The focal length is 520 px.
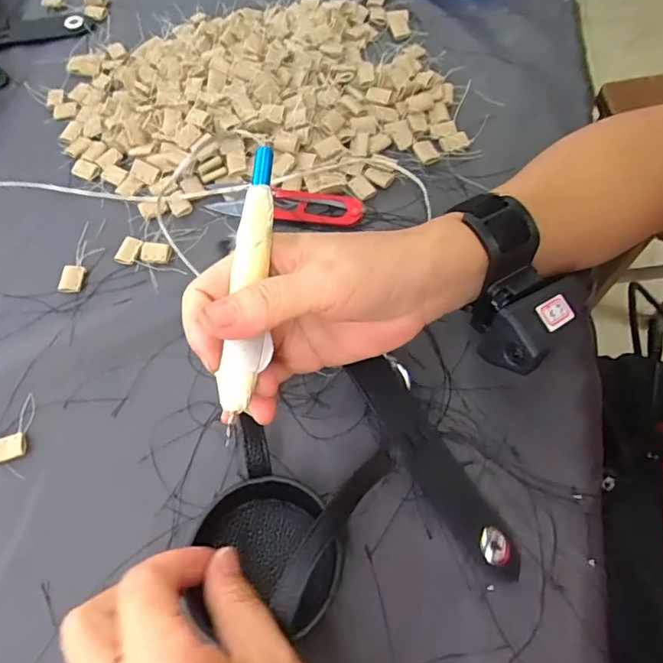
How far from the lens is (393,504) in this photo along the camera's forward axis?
11.57 inches

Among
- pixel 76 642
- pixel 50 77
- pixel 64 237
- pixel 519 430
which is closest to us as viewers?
pixel 76 642

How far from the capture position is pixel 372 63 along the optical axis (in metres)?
0.440

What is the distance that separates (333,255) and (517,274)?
0.371 ft

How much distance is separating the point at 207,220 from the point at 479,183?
8.03 inches

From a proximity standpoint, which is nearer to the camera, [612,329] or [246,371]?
[246,371]

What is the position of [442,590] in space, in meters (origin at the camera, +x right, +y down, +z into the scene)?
(0.058, 0.136, 0.274)

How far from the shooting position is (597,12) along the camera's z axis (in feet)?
4.355

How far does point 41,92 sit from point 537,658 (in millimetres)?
538

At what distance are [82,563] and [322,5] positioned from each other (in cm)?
47.3

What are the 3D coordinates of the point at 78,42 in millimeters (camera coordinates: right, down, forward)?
(-232, -265, 479)

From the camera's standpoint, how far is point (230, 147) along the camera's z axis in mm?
397

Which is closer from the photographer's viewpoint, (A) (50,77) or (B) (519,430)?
(B) (519,430)

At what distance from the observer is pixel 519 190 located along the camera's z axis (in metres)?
0.290

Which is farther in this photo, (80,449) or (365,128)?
(365,128)

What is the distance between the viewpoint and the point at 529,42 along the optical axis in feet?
1.468

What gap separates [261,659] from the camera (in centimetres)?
19.8

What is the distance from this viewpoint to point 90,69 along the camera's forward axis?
1.499ft

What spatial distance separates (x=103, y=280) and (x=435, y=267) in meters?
0.242

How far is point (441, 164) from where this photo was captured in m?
0.395

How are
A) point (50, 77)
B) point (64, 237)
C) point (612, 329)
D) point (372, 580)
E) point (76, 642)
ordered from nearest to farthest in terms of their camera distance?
point (76, 642), point (372, 580), point (64, 237), point (50, 77), point (612, 329)

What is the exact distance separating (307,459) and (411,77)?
0.316 meters

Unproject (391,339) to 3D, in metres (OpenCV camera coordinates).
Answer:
(0.031, 0.004, 0.273)
